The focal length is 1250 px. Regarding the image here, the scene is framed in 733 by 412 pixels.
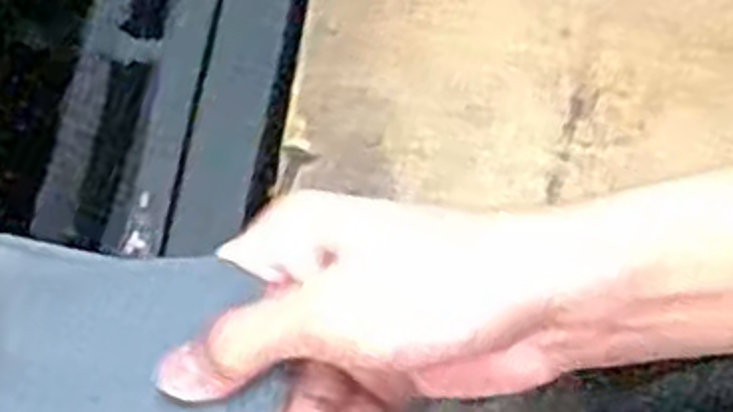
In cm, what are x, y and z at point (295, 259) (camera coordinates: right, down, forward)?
(-2.3, 1.7, 40.0)

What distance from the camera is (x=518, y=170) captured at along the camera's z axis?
3.157 ft

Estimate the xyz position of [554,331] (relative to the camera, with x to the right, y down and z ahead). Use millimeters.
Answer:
(58, 39, 389)

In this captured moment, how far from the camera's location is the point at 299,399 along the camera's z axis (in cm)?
41.0

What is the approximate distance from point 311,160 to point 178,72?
0.123 meters

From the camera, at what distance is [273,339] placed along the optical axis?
380 millimetres

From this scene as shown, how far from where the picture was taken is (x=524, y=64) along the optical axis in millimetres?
979

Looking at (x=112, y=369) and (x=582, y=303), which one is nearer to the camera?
(x=582, y=303)

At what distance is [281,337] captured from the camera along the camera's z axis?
379 mm

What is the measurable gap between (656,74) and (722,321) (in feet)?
2.006

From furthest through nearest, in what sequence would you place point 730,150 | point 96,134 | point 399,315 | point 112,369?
point 730,150
point 96,134
point 112,369
point 399,315

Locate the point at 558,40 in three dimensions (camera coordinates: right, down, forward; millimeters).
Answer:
(151, -130, 984)

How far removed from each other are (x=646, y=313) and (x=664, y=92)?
0.619m

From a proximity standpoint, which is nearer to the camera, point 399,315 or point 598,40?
point 399,315

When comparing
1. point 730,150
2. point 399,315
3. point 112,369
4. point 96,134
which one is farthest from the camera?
point 730,150

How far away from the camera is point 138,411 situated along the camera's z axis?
423 mm

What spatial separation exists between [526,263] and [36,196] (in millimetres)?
541

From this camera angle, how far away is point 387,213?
1.311 feet

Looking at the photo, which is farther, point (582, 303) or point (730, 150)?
point (730, 150)

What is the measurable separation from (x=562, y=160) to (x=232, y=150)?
253 millimetres

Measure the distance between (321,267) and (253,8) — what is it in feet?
1.880

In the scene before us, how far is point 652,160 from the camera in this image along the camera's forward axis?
96.1 centimetres

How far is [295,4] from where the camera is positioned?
94.8 cm
